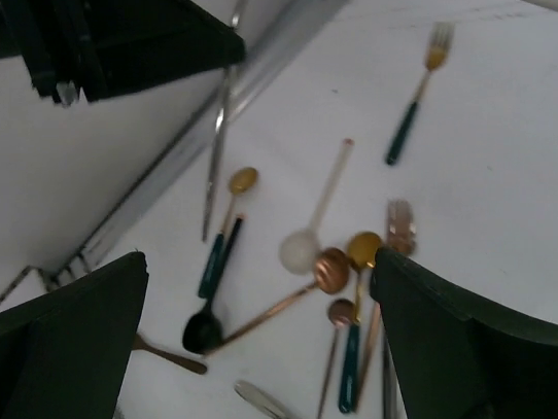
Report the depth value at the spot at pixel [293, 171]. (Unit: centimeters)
52.4 cm

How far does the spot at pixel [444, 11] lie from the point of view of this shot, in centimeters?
51.8 cm

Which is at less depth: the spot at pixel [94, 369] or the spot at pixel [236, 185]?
The spot at pixel [94, 369]

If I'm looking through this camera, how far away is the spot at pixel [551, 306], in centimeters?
35.8 cm

